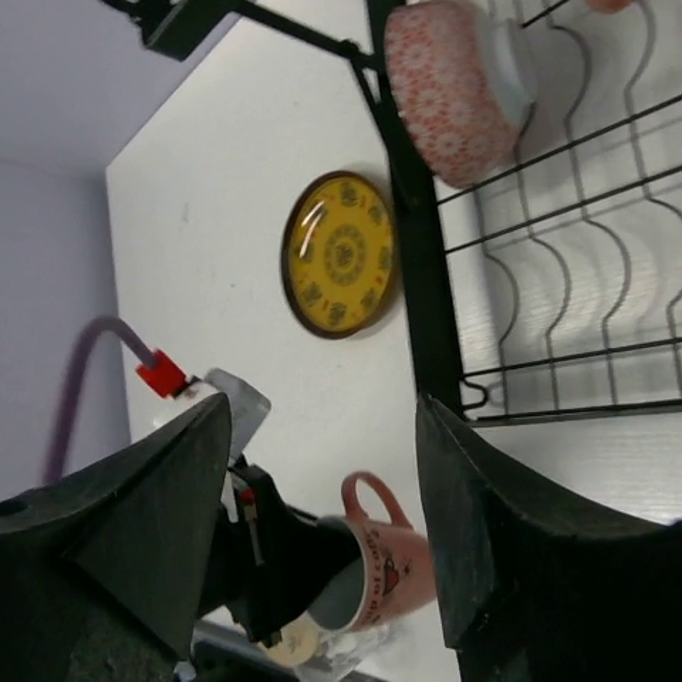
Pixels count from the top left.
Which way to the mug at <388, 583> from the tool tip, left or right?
right
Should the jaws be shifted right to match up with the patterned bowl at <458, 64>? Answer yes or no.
yes
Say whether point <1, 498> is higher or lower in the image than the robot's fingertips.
lower
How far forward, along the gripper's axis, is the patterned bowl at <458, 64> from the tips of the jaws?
226 mm
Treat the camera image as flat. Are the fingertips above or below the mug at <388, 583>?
above
